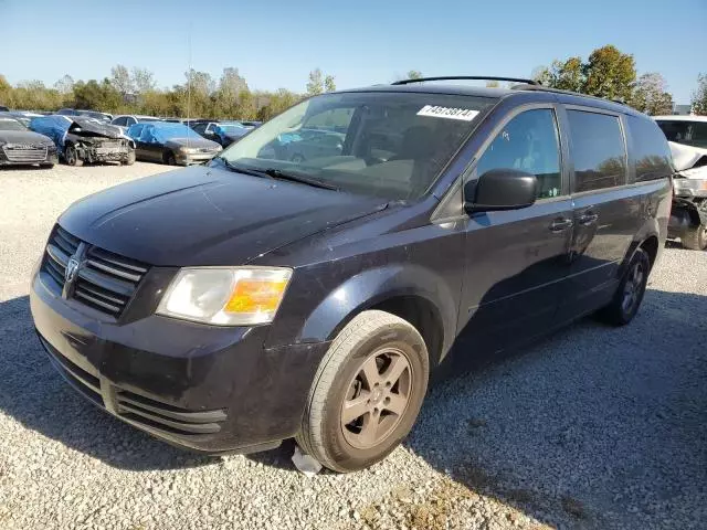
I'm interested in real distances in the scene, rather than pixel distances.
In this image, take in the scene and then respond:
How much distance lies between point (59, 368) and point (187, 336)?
2.96ft

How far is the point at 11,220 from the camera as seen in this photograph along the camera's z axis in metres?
8.22

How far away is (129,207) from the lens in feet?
8.90

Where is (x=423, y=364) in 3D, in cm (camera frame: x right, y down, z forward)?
(34, 48, 274)

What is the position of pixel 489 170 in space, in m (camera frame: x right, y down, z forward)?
(0.70, -0.48, 2.90)

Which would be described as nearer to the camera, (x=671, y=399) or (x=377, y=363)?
(x=377, y=363)

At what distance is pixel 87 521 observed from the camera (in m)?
2.21

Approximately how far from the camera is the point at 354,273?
2352 millimetres

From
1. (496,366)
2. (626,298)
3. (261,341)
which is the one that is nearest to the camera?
(261,341)

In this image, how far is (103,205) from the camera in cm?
279

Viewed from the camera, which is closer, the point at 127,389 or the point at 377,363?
the point at 127,389

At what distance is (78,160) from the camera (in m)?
16.8

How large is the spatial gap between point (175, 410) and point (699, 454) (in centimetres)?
275

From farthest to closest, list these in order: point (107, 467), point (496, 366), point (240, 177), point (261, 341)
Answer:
1. point (496, 366)
2. point (240, 177)
3. point (107, 467)
4. point (261, 341)

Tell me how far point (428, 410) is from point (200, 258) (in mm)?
1702

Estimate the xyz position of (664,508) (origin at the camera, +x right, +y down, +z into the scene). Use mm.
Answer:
(1413, 1107, 2568)

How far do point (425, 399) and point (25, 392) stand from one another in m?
2.25

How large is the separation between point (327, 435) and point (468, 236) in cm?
119

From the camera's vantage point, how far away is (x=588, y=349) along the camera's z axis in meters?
4.44

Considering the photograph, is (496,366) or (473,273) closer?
(473,273)

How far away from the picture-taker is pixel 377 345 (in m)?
2.45

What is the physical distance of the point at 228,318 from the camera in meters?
2.14

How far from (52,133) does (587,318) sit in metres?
18.2
